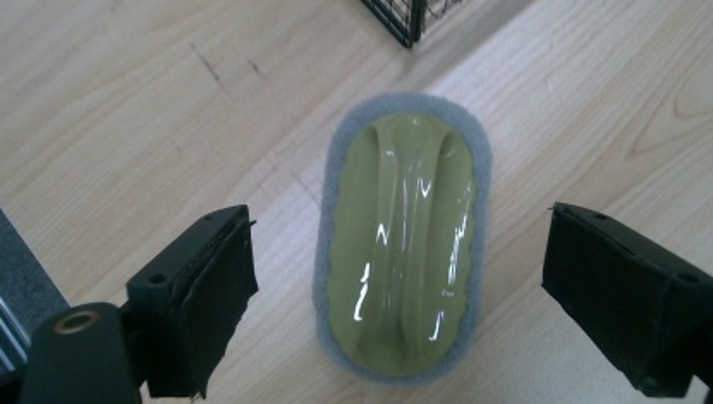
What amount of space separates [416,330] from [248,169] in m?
0.12

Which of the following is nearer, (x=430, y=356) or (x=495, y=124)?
(x=430, y=356)

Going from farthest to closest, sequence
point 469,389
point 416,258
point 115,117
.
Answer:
point 115,117
point 469,389
point 416,258

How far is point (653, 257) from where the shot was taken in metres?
0.07

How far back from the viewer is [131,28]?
224mm

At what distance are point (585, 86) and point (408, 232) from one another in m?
0.12

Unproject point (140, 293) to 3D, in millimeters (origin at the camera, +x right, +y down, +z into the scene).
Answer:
(-37, 16, 64)

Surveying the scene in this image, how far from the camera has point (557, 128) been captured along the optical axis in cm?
18.9

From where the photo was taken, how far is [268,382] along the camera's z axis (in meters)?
0.19

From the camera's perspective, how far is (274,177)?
0.20 meters

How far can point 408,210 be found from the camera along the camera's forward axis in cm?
15.7

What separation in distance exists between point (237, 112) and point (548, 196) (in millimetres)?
172

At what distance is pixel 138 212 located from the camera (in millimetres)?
212

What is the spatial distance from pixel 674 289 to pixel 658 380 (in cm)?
2.0

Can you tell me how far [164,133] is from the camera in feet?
0.70

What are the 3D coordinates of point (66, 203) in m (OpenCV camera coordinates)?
(-0.170, 0.001, 0.218)

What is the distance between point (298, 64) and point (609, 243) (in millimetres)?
179

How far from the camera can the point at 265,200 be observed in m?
0.20

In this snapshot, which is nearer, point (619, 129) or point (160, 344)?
point (160, 344)

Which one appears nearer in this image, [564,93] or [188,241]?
[188,241]

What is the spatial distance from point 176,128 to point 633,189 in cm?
24.4

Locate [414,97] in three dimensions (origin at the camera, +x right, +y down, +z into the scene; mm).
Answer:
(31, -56, 200)

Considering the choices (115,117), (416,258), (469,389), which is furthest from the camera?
(115,117)
